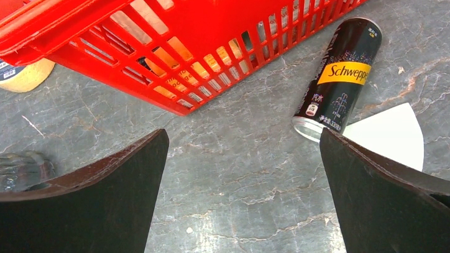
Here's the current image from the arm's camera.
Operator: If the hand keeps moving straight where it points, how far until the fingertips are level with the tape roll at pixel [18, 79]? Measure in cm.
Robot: 22 centimeters
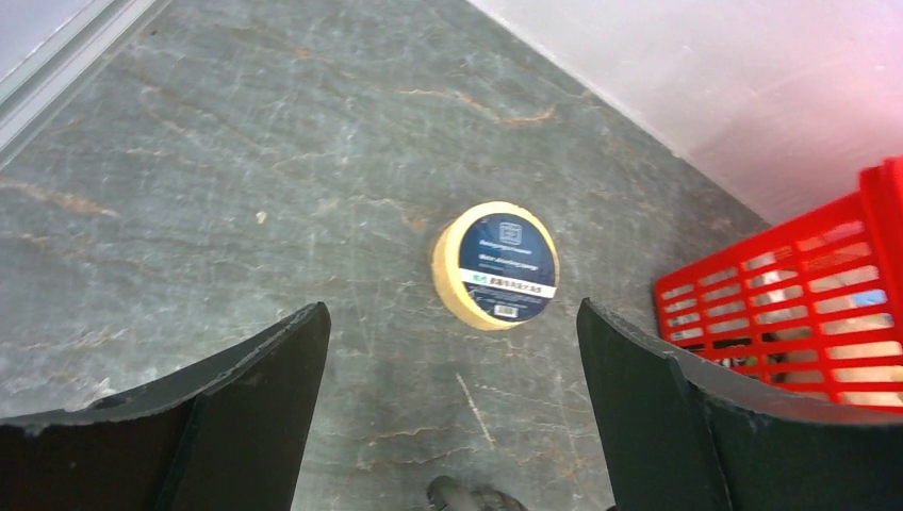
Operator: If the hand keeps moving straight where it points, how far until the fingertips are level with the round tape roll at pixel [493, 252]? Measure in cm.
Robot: 17 centimeters
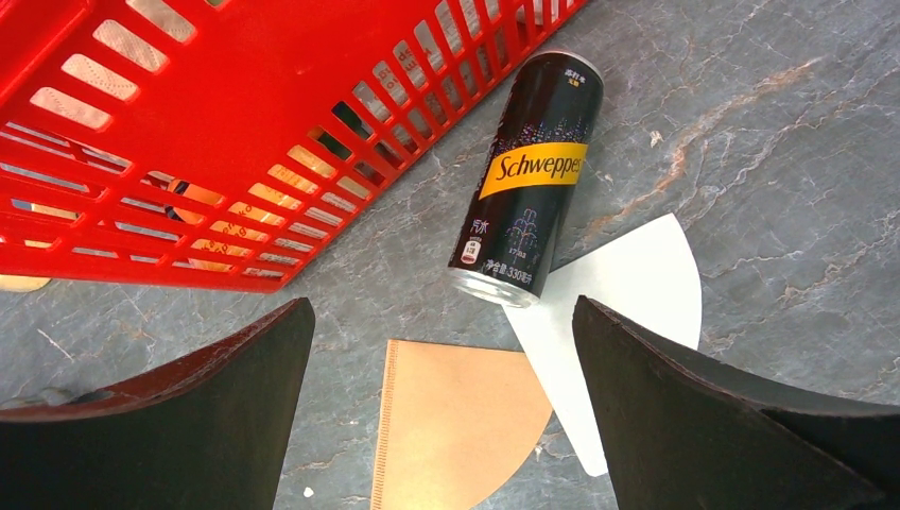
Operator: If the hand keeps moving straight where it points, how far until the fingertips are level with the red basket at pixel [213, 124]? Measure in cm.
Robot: 9 centimeters
